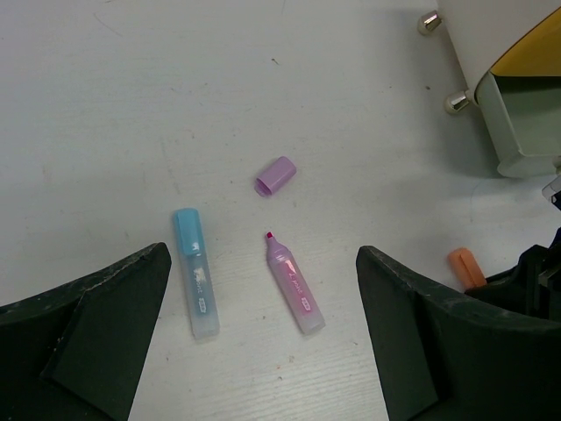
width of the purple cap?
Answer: 0.9 inches
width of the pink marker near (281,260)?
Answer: 0.9 inches
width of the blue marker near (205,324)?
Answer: 0.9 inches
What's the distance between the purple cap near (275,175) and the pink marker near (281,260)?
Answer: 3.4 inches
